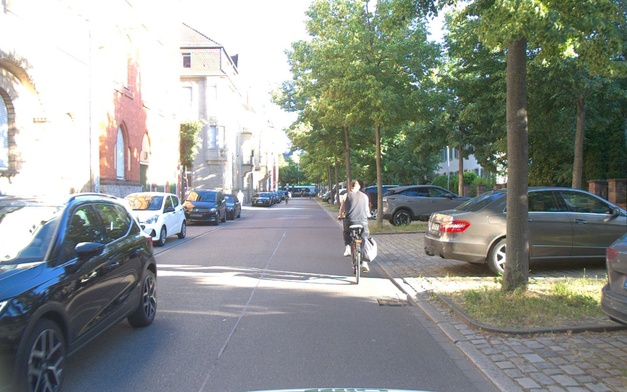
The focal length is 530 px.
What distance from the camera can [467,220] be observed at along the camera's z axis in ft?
30.1

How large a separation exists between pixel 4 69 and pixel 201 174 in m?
36.0

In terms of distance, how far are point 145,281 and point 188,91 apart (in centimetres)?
4619

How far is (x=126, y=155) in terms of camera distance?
74.8ft

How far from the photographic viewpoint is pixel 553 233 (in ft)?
29.8

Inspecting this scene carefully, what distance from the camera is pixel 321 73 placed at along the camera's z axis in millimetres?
18891

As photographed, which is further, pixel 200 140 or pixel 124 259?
pixel 200 140

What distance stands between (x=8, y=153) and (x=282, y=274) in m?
9.33

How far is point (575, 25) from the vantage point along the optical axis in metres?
4.64

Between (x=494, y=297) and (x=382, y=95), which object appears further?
(x=382, y=95)

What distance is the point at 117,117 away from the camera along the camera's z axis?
21.3 metres

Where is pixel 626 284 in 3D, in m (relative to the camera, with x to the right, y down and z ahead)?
(2.79, 0.79, 4.79)

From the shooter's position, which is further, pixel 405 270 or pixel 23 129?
pixel 23 129

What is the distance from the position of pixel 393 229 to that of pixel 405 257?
664 centimetres

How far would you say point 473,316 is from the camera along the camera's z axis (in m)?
6.20

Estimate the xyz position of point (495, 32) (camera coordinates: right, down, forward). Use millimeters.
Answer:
(1678, -1452, 5013)

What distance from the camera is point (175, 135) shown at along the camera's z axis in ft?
104

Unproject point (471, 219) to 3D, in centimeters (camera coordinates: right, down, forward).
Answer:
(259, 43, 898)

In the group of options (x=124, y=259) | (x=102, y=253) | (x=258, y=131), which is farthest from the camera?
(x=258, y=131)

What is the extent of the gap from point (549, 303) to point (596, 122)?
15.6m

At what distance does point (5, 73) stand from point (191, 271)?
8.03m

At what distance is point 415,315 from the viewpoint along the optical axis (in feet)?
21.8

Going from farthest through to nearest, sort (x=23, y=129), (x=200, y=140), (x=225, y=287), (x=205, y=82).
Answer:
(x=205, y=82) → (x=200, y=140) → (x=23, y=129) → (x=225, y=287)
